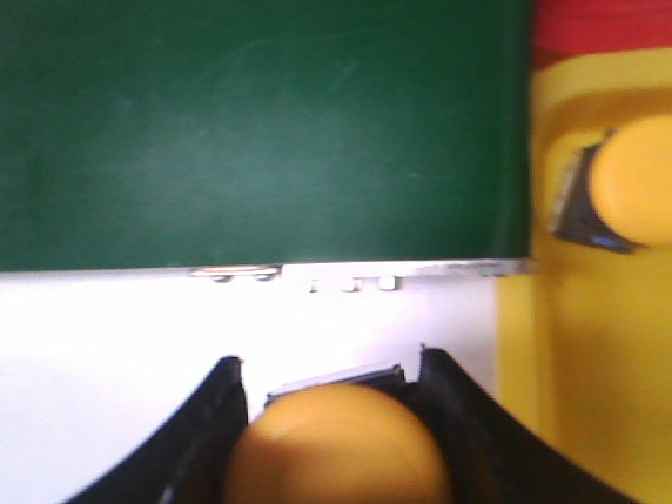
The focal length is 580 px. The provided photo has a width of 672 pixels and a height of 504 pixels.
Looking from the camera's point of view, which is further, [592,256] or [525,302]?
[592,256]

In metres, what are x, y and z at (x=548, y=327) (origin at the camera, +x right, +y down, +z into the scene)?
(0.087, 0.031, 0.241)

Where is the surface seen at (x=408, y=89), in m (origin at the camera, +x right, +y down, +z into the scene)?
(0.023, -0.052, 0.186)

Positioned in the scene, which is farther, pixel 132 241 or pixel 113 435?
pixel 113 435

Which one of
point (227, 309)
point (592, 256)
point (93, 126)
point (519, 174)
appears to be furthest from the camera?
point (227, 309)

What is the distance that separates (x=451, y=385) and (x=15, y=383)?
261 mm

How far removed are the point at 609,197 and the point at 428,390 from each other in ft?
0.325

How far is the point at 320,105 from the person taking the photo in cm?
19.0

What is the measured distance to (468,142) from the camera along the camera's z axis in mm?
182

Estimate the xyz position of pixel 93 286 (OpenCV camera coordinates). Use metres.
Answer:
(-0.117, 0.016, 0.280)

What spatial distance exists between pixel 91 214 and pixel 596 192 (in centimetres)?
16.5

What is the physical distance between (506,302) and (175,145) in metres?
0.134

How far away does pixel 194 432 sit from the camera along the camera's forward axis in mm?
84

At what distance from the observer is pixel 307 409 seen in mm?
94

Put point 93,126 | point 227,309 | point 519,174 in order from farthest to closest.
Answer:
point 227,309, point 93,126, point 519,174

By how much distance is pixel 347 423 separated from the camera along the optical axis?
0.298 ft

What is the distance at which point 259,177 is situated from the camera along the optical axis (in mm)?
193

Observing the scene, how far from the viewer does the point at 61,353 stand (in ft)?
0.923

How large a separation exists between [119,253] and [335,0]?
11.3 cm

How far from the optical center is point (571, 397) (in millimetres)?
240

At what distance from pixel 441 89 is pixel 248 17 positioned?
0.070 meters

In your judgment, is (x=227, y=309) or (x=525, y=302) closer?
(x=525, y=302)

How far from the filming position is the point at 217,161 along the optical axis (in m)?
0.196
